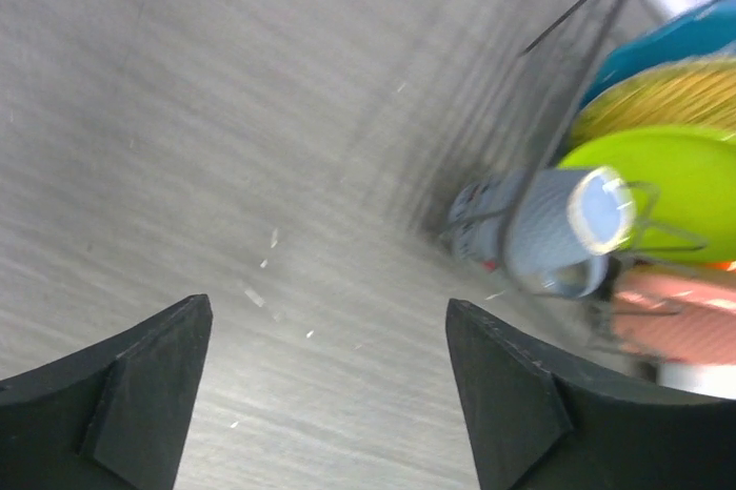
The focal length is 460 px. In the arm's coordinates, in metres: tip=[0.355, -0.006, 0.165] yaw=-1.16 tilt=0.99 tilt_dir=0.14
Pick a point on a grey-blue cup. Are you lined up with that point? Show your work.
Grey-blue cup: at (575, 218)
Spot straight below the gripper: (238, 297)
Gap right in the image ≈ 0.151 m
Gap up in the image ≈ 0.043 m
Image right, in the arm's axes = (cos(yaw), sin(yaw)) = (cos(-1.16), sin(-1.16)) = (0.399, -0.917)
Image up, in the arm's axes = (-sin(yaw), cos(yaw)) = (0.917, 0.399)
Move = gap right · image right + gap up · image up = 0.151 · (0.399, -0.917) + 0.043 · (0.917, 0.399) = (0.100, -0.121) m
Target = tip + move = (0.355, -0.006) + (0.100, -0.121) = (0.455, -0.127) m
Length of the move = √(0.100² + (-0.121)²) = 0.157 m
Lined up (within 0.02 m)? 0.157 ≥ 0.02, so no
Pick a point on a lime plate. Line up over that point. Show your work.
Lime plate: at (711, 167)
Spot straight below the gripper: (238, 297)
Gap right in the image ≈ 0.273 m
Gap up in the image ≈ 0.083 m
Image right, in the arm's axes = (cos(yaw), sin(yaw)) = (cos(-1.16), sin(-1.16)) = (0.399, -0.917)
Image up, in the arm's axes = (-sin(yaw), cos(yaw)) = (0.917, 0.399)
Move = gap right · image right + gap up · image up = 0.273 · (0.399, -0.917) + 0.083 · (0.917, 0.399) = (0.185, -0.217) m
Target = tip + move = (0.355, -0.006) + (0.185, -0.217) = (0.540, -0.223) m
Length of the move = √(0.185² + (-0.217)²) = 0.285 m
Lined up before moving (within 0.02 m)? 0.285 ≥ 0.02, so no
